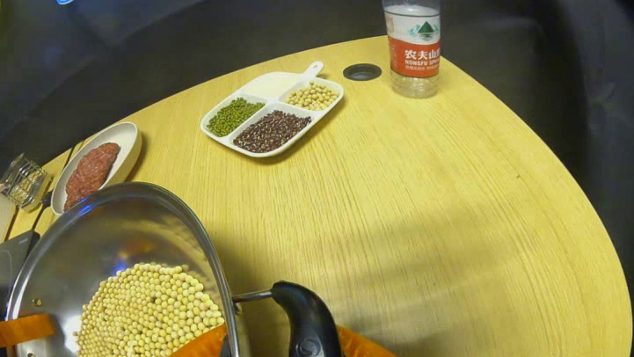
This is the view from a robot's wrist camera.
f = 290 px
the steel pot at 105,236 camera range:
19.0 cm
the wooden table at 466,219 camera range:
20.4 cm
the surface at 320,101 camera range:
34.0 cm
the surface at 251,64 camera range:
51.3 cm
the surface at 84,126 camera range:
49.8 cm
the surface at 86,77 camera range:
41.5 cm
